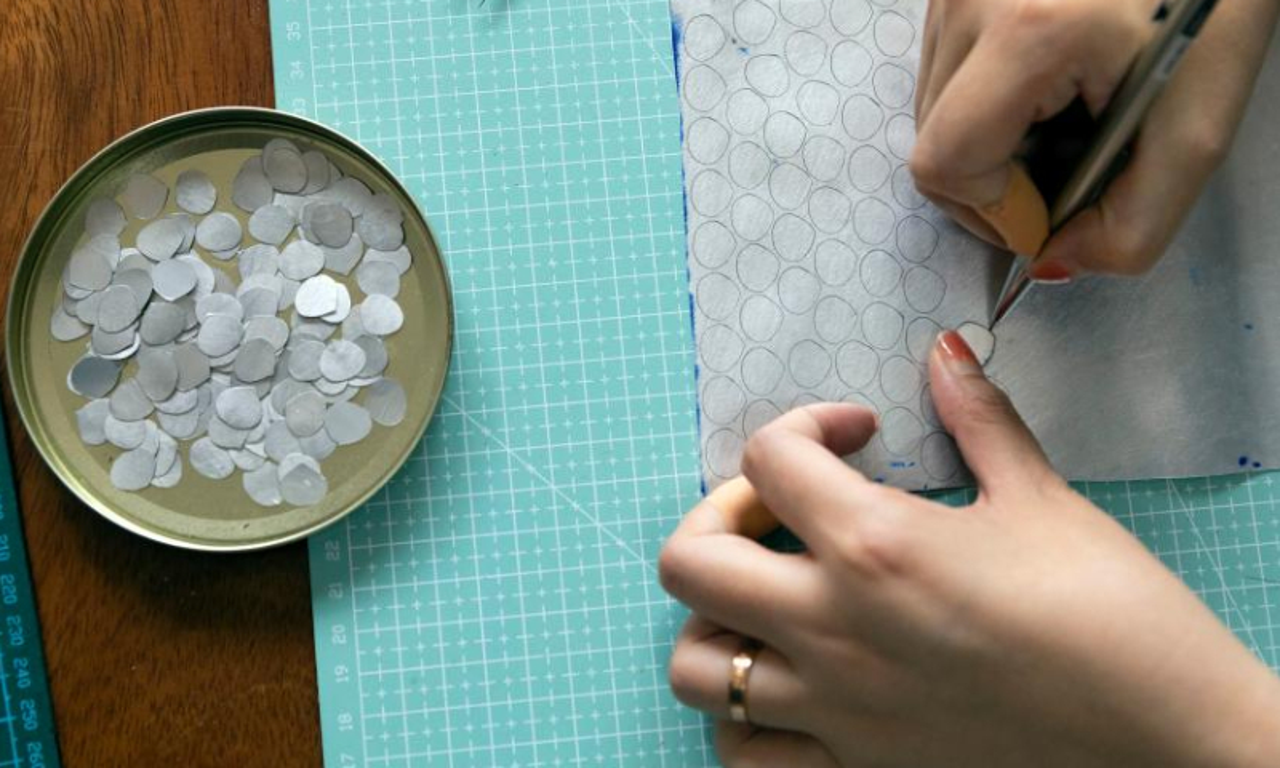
Whats the length of the gold wedding ring
Measure in m. Roughly is fine.
0.02 m
Planning a pinch grasp on the pile of aluminum disc: how wide is it (m)? Roughly is fine.
0.08 m
What is the distance between the camera and the gold wedding ring (m)? Roughly is fine.
0.36 m
